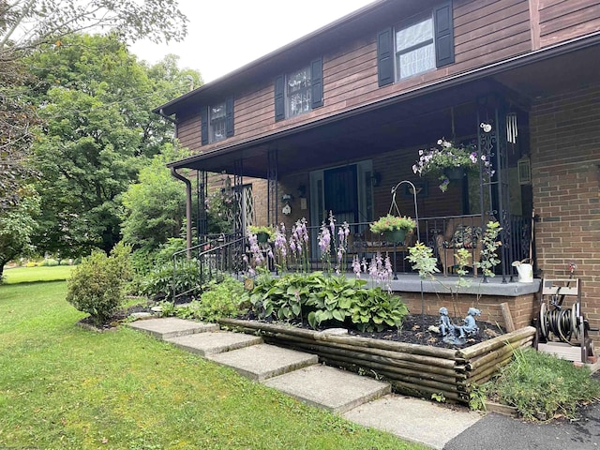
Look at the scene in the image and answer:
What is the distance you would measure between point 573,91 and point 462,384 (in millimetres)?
4214

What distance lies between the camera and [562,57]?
4.34m

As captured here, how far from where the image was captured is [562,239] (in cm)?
534

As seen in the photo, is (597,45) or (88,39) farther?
(88,39)

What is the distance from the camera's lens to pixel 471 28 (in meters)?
7.57

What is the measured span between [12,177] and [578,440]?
509 cm

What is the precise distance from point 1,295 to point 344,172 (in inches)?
422

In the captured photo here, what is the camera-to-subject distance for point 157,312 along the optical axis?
22.3ft

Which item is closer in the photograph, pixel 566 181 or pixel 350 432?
pixel 350 432

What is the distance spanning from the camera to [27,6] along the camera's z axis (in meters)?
5.19

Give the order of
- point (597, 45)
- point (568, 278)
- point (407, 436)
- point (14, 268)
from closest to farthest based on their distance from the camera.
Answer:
point (407, 436) → point (597, 45) → point (568, 278) → point (14, 268)

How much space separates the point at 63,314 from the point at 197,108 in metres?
8.40

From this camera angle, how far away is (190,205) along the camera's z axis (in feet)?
33.6

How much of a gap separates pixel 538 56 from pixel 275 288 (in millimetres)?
4086

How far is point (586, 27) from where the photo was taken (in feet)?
19.9

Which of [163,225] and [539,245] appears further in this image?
[163,225]

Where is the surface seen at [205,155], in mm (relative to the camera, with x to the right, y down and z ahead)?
(-1984, -1471, 8688)

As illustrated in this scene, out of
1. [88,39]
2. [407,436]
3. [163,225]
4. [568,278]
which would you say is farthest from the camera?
[163,225]

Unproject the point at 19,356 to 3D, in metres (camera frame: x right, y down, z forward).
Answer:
(-3.26, 1.53, 4.80)

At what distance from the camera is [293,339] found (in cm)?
481

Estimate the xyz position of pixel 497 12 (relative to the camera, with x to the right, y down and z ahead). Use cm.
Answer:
(347, -374, 726)

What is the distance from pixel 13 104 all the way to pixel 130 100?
673 inches

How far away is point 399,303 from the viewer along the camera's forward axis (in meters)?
4.86
